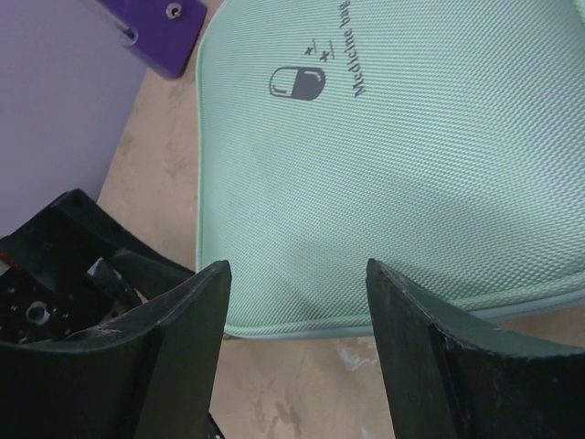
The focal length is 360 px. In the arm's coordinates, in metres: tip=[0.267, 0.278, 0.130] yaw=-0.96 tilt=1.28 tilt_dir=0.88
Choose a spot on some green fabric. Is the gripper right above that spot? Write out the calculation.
Green fabric: at (433, 162)
Spot straight below the gripper: (323, 274)
Gap right in the picture ≈ 0.055 m
Gap up in the picture ≈ 0.036 m
Picture right, in the arm's axes = (cos(yaw), sin(yaw)) = (cos(-0.96), sin(-0.96)) = (0.574, -0.819)
Picture up, in the arm's axes = (-sin(yaw), cos(yaw)) = (0.819, 0.574)
Move = gap right · picture right + gap up · picture up = 0.055 · (0.574, -0.819) + 0.036 · (0.819, 0.574) = (0.061, -0.024) m
Target = tip + move = (0.267, 0.278) + (0.061, -0.024) = (0.328, 0.254) m
Length of the move = √(0.061² + (-0.024)²) = 0.066 m
Lined up (within 0.02 m)? 0.066 ≥ 0.02, so no
